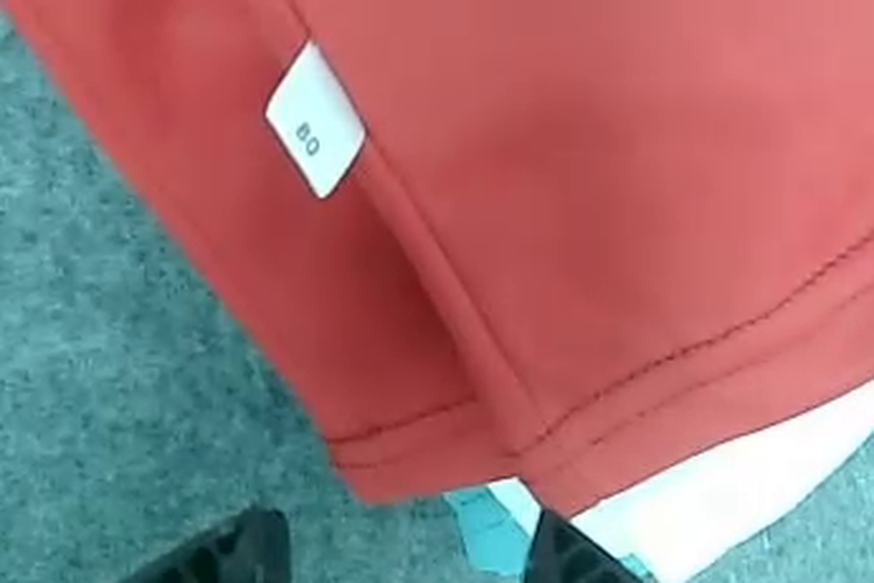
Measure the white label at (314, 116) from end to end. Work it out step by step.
True size ≈ 1.5 cm
Opposite edges: (286, 73), (348, 169)
Size in the image = √((348 - 286)² + (169 - 73)²) = 114 px
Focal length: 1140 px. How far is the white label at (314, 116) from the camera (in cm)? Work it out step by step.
Distance from the camera = focal length × true size / size in the image = 1140 × 1.5 / 114 = 15.0 cm
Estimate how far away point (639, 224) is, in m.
0.162
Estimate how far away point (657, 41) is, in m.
0.157
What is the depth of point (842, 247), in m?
0.166
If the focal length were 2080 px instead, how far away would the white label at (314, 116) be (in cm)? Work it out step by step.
Distance from the camera = focal length × true size / size in the image = 2080 × 1.5 / 114 = 27.4 cm
